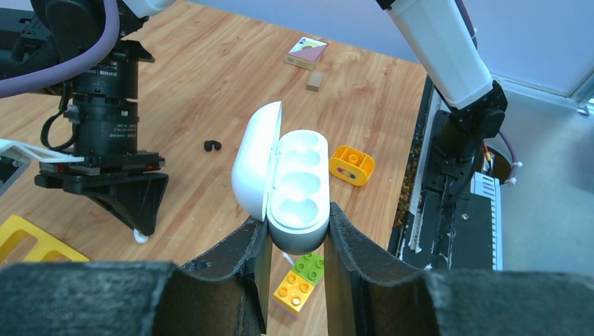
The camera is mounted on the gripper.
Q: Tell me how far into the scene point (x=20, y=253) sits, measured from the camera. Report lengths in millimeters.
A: ~351 mm.
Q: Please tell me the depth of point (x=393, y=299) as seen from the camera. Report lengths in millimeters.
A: ~46 mm.
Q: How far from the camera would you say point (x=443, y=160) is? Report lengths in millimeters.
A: ~491 mm.
